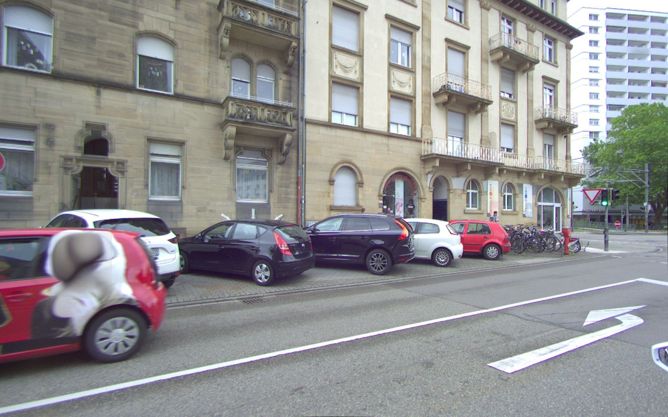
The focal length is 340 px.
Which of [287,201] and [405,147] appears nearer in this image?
[287,201]

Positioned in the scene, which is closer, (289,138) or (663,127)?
(289,138)

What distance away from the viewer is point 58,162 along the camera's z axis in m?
10.9

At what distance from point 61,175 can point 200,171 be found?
4.20 m

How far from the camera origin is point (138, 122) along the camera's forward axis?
12.0 m

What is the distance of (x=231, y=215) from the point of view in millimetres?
13609

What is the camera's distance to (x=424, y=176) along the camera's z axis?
19.0 m

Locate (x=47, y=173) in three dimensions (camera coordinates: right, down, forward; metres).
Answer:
(-9.05, -1.14, 10.71)

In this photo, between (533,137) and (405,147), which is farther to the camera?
(533,137)

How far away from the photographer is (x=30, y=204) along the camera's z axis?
34.5 feet

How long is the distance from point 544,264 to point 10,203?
17078 millimetres

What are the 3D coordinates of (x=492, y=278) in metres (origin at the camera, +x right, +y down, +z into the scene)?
(4.09, 1.70, 8.97)

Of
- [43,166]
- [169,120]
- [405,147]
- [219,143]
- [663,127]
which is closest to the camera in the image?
[43,166]

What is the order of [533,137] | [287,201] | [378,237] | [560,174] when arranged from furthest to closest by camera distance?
[560,174]
[533,137]
[287,201]
[378,237]

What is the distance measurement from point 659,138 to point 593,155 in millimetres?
16781

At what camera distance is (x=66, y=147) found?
1093 cm

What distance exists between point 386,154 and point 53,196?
13.6 m

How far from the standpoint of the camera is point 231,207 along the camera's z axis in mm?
13603

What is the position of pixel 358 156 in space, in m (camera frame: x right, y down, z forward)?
(1.09, -2.56, 16.75)

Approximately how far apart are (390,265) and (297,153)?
6835 millimetres

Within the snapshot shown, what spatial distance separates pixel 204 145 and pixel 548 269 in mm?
12587

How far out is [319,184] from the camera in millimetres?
15662

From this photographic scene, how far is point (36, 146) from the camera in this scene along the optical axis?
10.6 metres
